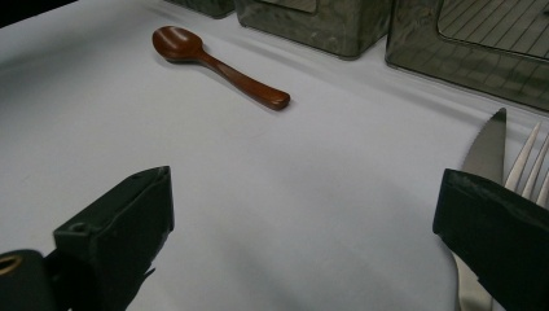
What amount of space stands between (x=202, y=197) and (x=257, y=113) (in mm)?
74

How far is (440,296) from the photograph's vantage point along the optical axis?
11.1cm

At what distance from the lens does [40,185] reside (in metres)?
0.190

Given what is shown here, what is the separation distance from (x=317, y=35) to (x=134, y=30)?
242 millimetres

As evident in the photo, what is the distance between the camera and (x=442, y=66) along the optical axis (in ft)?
0.619

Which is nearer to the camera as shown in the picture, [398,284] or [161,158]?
[398,284]

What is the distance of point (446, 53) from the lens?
0.182m

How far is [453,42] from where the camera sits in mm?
174

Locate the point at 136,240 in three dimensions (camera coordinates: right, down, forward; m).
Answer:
(-0.032, 0.020, 0.065)

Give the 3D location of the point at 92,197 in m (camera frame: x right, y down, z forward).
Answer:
(-0.113, 0.026, 0.175)

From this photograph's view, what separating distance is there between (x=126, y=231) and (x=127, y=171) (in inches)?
5.54

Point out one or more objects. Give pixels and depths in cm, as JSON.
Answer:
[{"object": "brown wooden spoon", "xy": [212, 61], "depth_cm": 24.6}, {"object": "knife", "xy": [484, 149], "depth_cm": 14.9}, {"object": "fork", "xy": [518, 165], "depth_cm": 14.3}]

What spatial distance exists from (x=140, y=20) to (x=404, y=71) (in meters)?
0.333

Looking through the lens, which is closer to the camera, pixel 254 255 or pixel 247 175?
pixel 254 255

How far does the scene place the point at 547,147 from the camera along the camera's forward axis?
0.486 ft

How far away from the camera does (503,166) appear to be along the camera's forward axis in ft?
0.465

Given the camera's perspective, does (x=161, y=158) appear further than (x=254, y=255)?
Yes

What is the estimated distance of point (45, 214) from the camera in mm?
173
